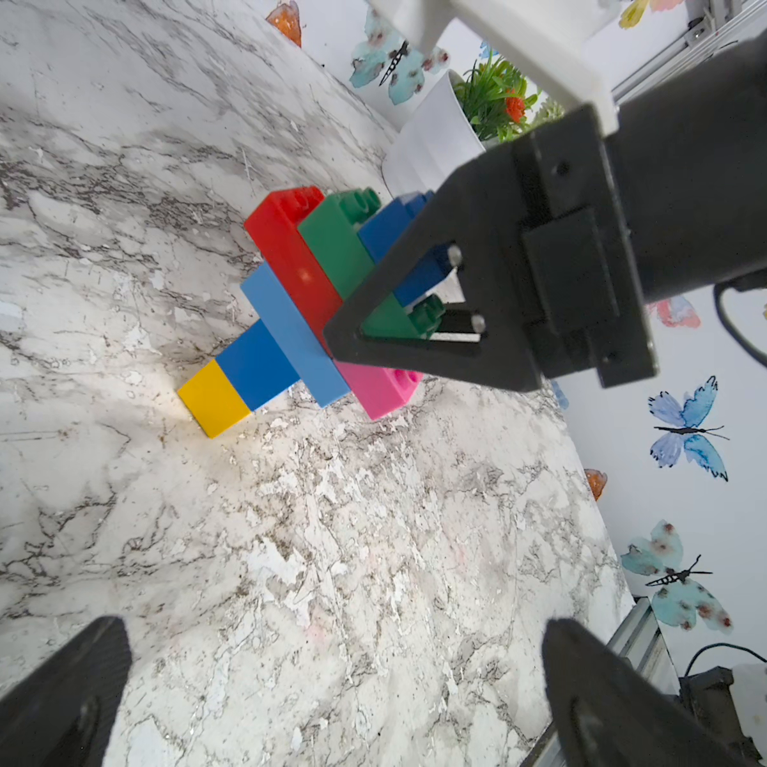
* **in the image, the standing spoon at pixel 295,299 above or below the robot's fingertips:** Above.
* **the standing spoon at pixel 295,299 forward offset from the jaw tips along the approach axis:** 11 cm.
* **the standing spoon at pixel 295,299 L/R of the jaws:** Left.
